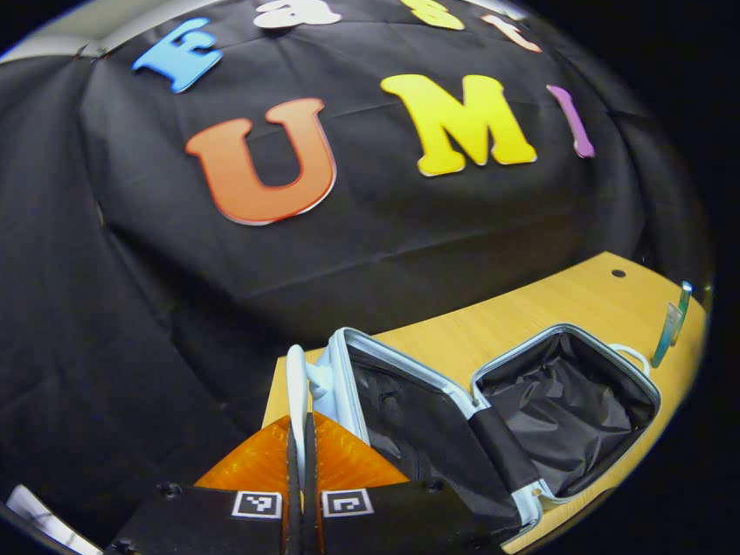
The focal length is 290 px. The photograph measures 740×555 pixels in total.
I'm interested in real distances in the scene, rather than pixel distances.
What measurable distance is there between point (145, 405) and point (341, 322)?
52.0 cm

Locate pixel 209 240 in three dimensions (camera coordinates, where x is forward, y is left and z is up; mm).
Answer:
(509, 334, 95)

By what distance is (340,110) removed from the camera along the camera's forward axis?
48.5 cm

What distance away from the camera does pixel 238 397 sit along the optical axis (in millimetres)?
632

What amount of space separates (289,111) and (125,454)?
953 mm

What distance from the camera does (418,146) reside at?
20.65 inches

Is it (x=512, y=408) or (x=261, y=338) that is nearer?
(x=512, y=408)

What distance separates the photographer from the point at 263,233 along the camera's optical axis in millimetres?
533

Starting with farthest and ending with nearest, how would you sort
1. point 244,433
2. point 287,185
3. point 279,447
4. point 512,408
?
1. point 244,433
2. point 287,185
3. point 512,408
4. point 279,447

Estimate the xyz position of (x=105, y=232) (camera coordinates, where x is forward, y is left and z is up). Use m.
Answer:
(0.403, 0.582, 0.134)

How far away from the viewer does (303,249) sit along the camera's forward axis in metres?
0.557

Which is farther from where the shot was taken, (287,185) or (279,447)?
(287,185)

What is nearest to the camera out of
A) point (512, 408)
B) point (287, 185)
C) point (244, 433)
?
point (512, 408)

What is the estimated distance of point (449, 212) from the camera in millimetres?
578

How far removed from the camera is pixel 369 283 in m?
0.603

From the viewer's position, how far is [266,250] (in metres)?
0.543

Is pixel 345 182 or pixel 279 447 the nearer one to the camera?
pixel 279 447

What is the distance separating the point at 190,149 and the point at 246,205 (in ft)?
0.695

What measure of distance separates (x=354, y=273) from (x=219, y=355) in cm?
40.8

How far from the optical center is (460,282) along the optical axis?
2.106 ft

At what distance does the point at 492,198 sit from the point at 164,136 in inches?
30.14

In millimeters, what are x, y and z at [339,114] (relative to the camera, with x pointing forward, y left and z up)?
(487, 40, 391)

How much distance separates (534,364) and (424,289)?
31.9cm
